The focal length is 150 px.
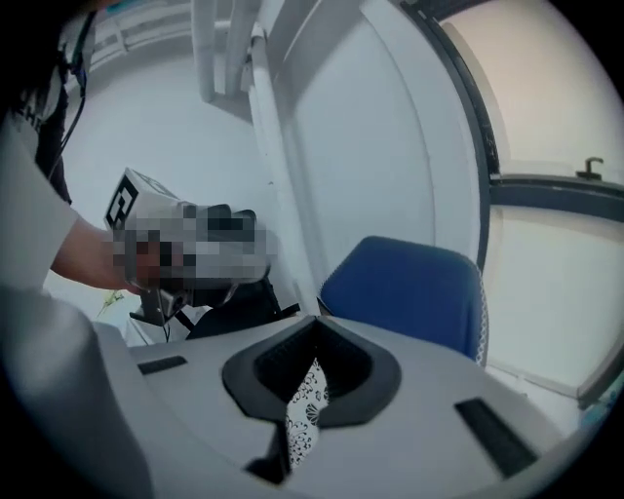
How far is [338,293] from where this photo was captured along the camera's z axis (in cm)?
40.8

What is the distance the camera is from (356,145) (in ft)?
1.49

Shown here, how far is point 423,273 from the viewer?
0.21 m

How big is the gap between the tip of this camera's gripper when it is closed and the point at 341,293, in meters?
0.32

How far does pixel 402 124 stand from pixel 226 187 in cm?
108.8

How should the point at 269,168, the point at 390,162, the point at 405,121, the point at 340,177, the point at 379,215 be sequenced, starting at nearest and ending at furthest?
the point at 405,121 → the point at 390,162 → the point at 379,215 → the point at 340,177 → the point at 269,168

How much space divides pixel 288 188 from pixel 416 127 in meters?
0.54

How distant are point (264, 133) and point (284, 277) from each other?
41.65 inches

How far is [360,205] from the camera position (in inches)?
21.39

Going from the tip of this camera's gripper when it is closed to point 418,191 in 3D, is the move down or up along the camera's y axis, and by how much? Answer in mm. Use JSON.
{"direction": "up", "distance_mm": 198}

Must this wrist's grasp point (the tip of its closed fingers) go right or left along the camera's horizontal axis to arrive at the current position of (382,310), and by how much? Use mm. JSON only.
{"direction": "right", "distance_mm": 149}

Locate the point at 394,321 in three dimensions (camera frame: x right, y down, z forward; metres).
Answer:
(0.154, 0.143, 0.242)

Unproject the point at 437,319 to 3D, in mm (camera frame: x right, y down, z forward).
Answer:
(189, 112, 172)

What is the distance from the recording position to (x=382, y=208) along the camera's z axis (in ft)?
1.50

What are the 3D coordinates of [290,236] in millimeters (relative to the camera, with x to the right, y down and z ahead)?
(-115, -48, 713)

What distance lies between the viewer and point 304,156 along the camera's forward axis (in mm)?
771

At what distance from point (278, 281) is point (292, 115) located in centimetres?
123.0

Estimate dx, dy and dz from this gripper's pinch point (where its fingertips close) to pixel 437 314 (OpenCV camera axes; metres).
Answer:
(0.196, 0.052, 0.068)

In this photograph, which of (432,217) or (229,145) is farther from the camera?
(229,145)

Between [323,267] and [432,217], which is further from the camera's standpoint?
[323,267]

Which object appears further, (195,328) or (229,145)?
(229,145)

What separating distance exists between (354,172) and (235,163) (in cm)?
90.9

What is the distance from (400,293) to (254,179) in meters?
1.15

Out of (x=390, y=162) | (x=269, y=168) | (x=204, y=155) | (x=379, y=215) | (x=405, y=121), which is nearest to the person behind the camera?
(x=405, y=121)

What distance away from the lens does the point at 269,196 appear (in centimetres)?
109.6

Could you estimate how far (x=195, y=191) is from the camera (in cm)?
84.0

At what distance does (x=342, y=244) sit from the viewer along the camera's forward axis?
732 millimetres
